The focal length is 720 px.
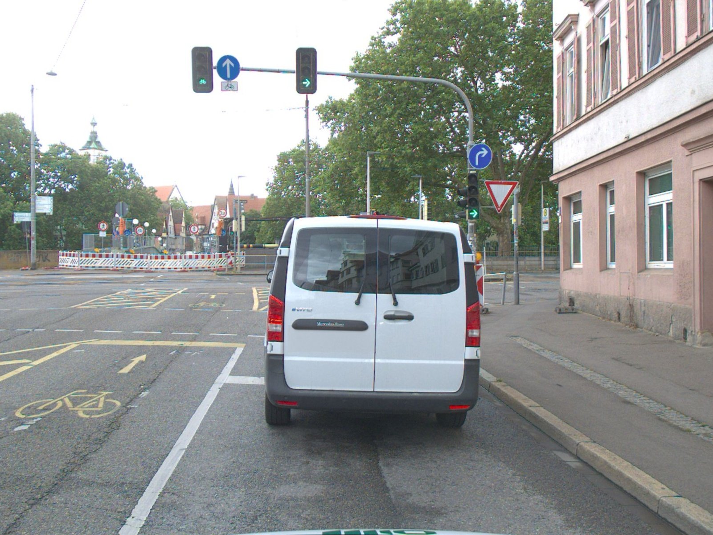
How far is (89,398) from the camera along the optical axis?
7649 millimetres

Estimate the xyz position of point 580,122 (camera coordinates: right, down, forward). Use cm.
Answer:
(536, -331, 1733)

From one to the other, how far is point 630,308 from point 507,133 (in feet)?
98.9

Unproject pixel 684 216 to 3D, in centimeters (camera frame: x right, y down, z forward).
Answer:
(550, -82, 1219)

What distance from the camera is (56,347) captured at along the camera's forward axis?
436 inches

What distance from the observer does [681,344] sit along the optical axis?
11649mm

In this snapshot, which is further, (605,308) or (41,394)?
(605,308)

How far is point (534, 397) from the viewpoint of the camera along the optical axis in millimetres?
7640

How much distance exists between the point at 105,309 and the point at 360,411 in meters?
13.3

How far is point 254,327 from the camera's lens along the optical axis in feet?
47.5

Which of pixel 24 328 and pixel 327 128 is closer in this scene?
pixel 24 328

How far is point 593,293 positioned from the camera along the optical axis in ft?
55.3

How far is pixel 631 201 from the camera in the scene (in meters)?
14.5

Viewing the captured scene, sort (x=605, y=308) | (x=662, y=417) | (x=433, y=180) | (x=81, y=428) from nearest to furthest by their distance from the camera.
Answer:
(x=81, y=428)
(x=662, y=417)
(x=605, y=308)
(x=433, y=180)

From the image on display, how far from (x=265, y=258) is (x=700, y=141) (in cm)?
3854

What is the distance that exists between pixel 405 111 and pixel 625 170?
27.8 m

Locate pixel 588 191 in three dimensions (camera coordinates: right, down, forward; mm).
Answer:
(5506, -1721, 17247)

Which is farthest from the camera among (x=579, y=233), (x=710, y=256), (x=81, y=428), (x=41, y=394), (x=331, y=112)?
(x=331, y=112)

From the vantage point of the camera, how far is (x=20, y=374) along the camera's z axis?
29.2 ft

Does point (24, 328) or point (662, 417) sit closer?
point (662, 417)

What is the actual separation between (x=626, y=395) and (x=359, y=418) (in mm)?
3771

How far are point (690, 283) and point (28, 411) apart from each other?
10129mm

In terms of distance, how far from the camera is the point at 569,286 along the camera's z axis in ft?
61.8
